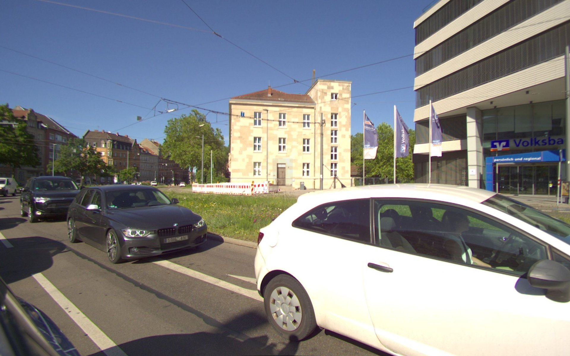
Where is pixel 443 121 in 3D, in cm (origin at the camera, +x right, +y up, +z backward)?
(1782, 593, -3246)

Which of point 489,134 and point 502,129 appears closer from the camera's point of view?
point 502,129

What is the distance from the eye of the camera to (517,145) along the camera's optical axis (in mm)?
27445

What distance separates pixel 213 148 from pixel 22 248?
62094mm

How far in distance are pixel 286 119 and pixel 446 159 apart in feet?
69.3

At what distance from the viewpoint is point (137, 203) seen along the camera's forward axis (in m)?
7.35

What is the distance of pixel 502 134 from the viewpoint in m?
28.4

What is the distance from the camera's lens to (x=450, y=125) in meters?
31.9

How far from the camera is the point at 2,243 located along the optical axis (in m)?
7.37

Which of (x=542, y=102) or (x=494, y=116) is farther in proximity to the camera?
(x=494, y=116)

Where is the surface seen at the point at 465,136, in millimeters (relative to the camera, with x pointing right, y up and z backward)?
(19213, 4051, -30830)

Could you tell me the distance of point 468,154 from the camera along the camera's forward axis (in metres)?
31.0

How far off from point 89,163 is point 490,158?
7934 cm

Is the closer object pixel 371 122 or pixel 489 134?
pixel 371 122

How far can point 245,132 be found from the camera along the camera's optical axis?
41.9 m

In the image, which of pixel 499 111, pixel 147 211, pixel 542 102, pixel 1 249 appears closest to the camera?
pixel 147 211

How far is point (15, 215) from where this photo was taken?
43.9 feet

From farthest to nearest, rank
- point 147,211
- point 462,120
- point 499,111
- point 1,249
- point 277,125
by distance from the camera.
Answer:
point 277,125 > point 462,120 > point 499,111 > point 1,249 > point 147,211

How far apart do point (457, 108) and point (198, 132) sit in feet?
167

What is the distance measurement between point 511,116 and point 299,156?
2447 cm

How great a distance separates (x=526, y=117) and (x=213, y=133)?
186 feet

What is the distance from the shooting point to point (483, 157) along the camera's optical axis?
29.4 metres

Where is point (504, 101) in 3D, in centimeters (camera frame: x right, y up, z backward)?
(1986, 652, -2629)
